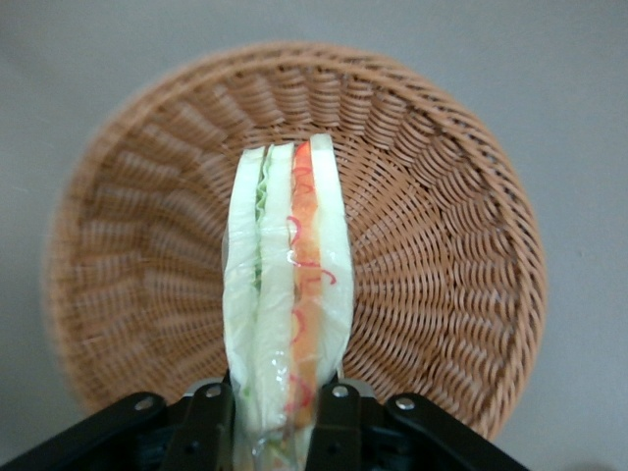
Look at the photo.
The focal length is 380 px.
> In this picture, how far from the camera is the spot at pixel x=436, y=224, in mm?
That's 256mm.
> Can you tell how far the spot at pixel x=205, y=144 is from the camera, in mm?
244mm.
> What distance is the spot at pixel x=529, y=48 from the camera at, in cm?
Looks like 25cm.
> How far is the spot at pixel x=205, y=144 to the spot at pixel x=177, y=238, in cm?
They're about 7cm apart.
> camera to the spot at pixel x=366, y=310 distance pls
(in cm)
Maybe 26cm.
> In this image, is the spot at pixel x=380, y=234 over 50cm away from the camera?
no
